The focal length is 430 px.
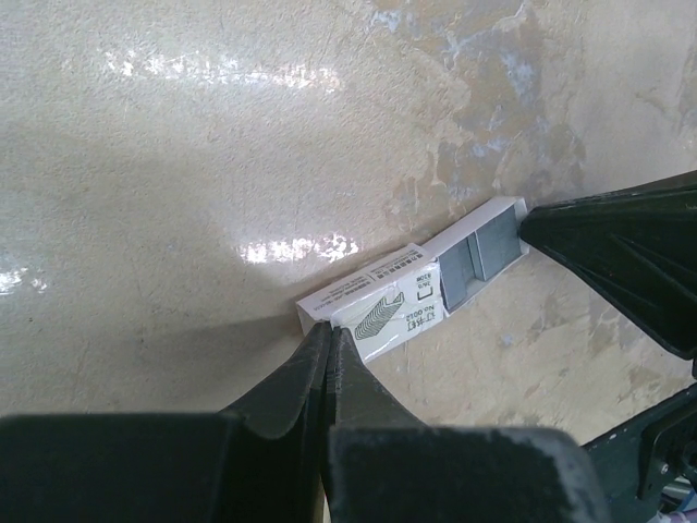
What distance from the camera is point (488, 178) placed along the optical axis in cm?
19.0

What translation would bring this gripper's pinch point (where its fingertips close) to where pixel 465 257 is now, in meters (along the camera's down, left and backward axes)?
(-0.027, -0.053, -0.025)

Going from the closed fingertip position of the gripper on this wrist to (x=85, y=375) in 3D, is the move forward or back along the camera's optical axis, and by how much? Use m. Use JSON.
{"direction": "back", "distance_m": 0.020}

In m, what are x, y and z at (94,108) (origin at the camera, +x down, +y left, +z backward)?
(-0.042, 0.070, -0.112)

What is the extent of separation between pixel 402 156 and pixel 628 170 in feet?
0.530

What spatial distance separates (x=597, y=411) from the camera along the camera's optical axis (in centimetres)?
30.2

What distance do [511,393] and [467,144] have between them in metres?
0.146

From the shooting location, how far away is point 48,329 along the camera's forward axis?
0.393ft

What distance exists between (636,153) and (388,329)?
0.194 metres

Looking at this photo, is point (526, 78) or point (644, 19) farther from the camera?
point (644, 19)

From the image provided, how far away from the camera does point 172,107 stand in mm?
121

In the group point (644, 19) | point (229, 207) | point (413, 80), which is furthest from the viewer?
point (644, 19)

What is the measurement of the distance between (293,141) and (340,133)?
1.8 centimetres

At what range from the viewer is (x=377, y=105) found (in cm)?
15.3

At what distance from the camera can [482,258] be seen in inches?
6.93

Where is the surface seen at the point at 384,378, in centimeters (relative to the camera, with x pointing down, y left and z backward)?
(5.1, -1.3, -19.0)

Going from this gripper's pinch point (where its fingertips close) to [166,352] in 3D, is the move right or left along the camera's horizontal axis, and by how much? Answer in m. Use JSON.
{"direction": "left", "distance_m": 0.054}

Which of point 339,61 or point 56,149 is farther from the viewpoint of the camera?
point 339,61

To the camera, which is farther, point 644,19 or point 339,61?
point 644,19

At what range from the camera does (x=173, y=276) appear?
0.133 metres

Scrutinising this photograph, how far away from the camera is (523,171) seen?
20.0cm

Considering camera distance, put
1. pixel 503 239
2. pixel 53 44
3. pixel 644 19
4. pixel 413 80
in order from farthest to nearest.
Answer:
1. pixel 644 19
2. pixel 503 239
3. pixel 413 80
4. pixel 53 44

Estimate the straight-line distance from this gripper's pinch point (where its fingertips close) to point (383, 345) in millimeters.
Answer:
23

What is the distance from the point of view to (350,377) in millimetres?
96

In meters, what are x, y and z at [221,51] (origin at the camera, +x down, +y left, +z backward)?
(-0.063, 0.039, -0.124)

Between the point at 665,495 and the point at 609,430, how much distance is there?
15.5cm

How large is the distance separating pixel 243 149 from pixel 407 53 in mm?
71
